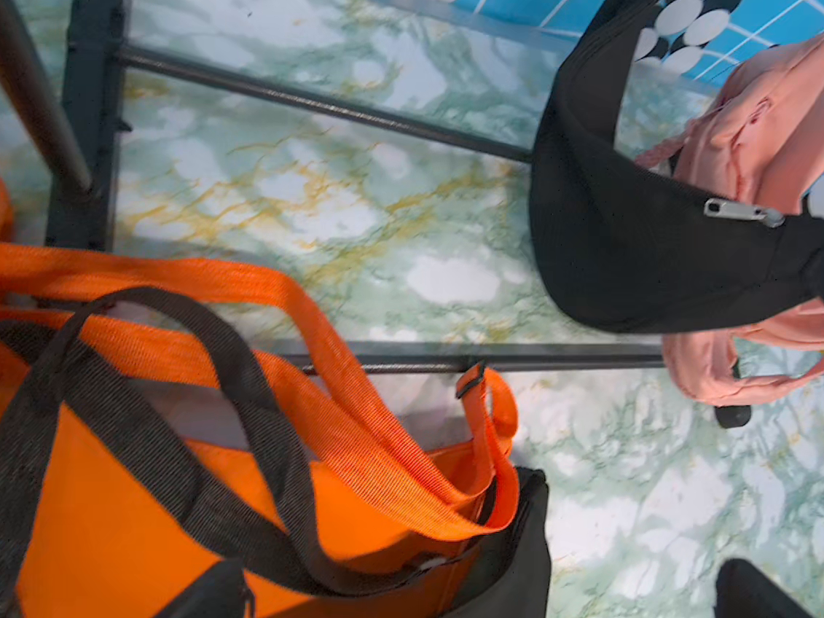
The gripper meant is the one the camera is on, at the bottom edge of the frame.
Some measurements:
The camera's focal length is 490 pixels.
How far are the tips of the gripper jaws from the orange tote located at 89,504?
~21.8 centimetres
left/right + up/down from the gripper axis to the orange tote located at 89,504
17.4 centimetres to the left, 8.6 centimetres down
